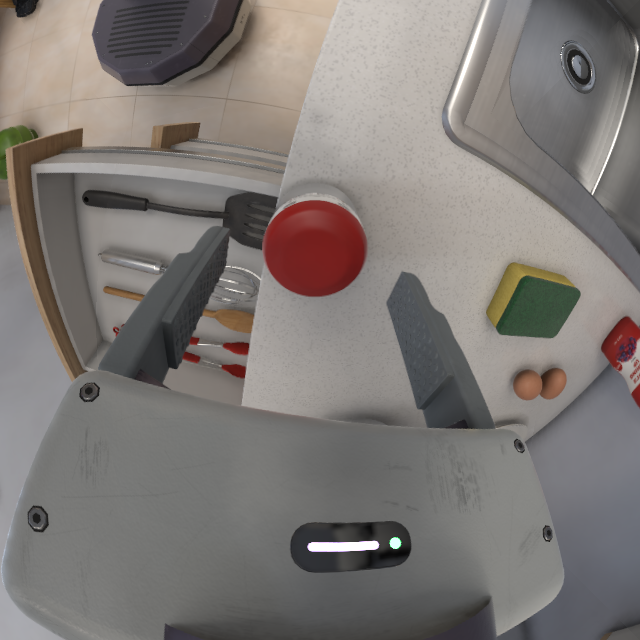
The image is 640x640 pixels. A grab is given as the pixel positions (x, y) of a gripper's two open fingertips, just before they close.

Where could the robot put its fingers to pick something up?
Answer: [[250, 235], [379, 237]]

